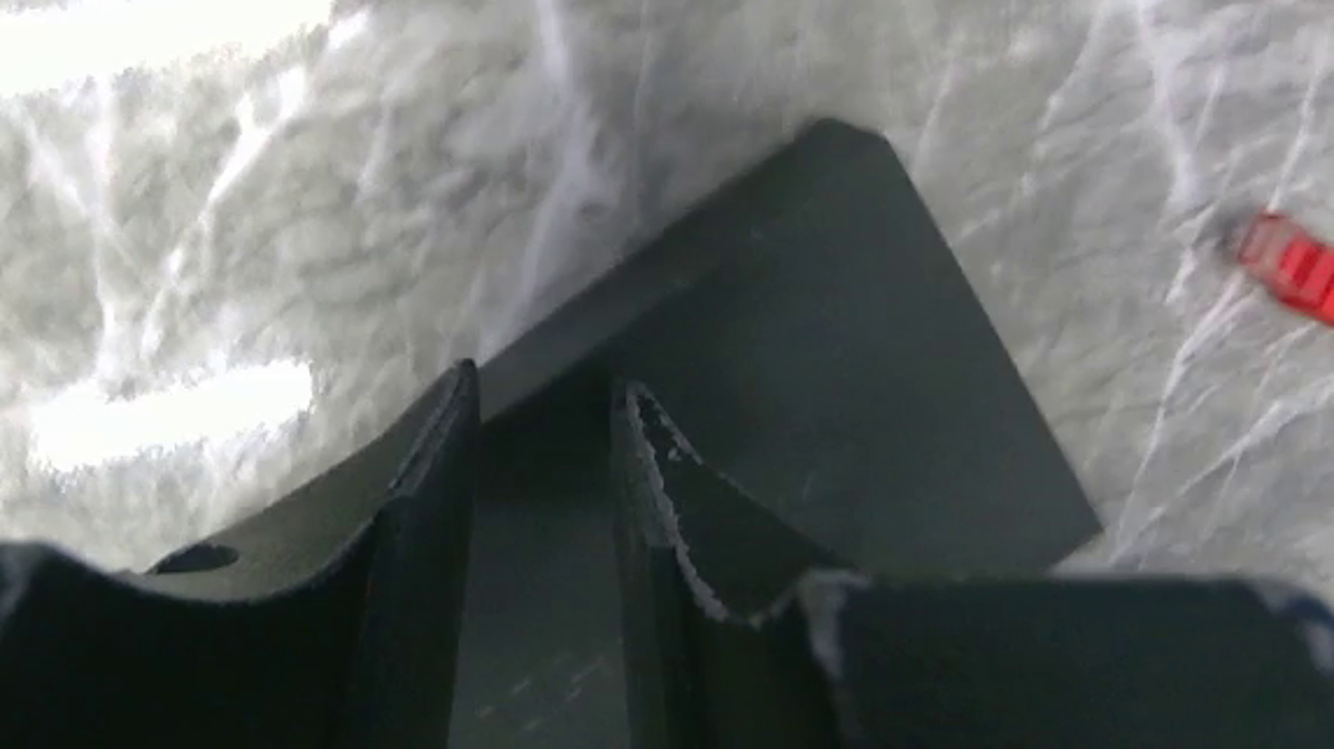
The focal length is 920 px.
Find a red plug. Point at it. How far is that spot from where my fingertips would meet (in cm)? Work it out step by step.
Where the fingertips would meet: pixel (549, 398), depth: about 14.9 cm
Red plug: pixel (1269, 247), depth: about 19.6 cm
Forward = object depth - fingertip depth = 19.6 - 14.9 = 4.7 cm
Right of the fingertips: about 15.5 cm
Down from the fingertips: about -2.7 cm
Total distance = sqrt(forward^2 + right^2 + down^2) = sqrt(4.7^2 + 15.5^2 + (-2.7)^2) = 16.4 cm
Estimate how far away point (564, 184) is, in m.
0.166
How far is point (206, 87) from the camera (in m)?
0.150
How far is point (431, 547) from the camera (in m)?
0.099
